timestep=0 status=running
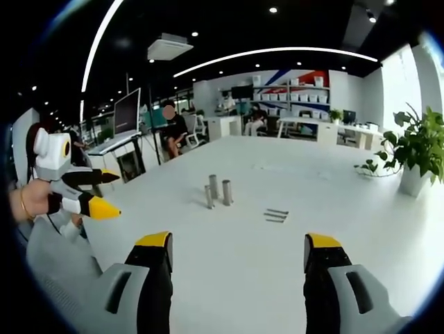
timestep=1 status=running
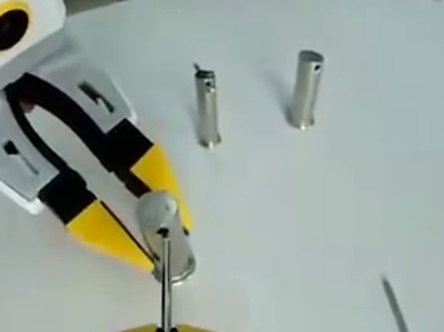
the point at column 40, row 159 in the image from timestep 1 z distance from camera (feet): 0.4
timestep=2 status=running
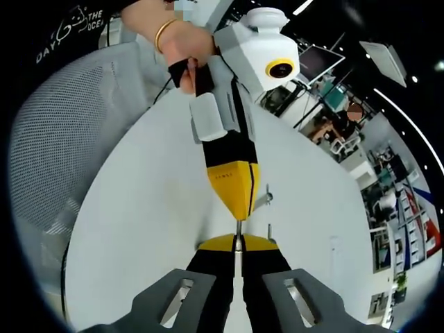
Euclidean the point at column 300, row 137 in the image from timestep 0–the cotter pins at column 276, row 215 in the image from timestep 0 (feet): 15.3
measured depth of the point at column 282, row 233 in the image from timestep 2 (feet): 0.9
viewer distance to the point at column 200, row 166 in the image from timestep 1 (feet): 0.8
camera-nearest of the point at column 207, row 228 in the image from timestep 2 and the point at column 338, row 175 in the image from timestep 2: point at column 207, row 228 in the image from timestep 2
